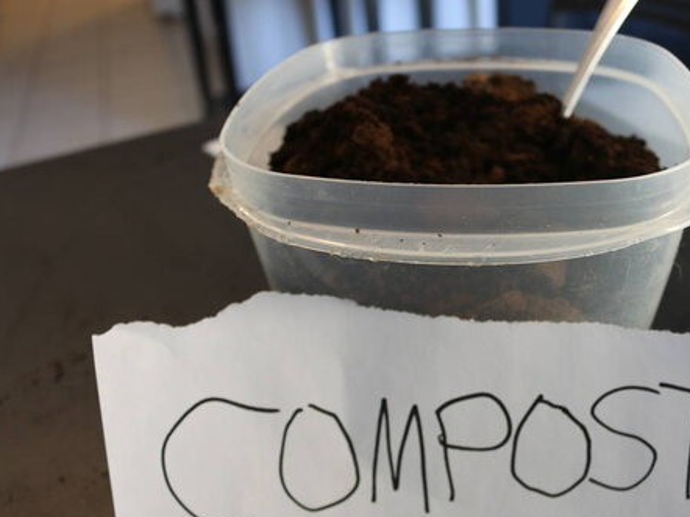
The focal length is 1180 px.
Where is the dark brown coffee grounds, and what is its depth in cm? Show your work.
Position in the image: (458, 136)
Opposite edges: (286, 133), (654, 155)
Apparent size = √((654 - 286)² + (155 - 133)²) = 369 px
Real size ≈ 13.1 cm
Distance = focal length · real size / apparent size = 1180 · 13.1 / 369 = 41.9 cm
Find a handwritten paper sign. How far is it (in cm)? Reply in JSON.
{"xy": [437, 438], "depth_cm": 37.4}
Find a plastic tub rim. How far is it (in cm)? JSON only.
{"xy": [453, 186], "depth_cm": 35.4}
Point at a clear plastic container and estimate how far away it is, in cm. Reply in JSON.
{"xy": [478, 221], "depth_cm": 36.1}
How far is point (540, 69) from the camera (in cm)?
50.3
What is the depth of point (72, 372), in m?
0.46
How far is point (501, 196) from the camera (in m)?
0.36
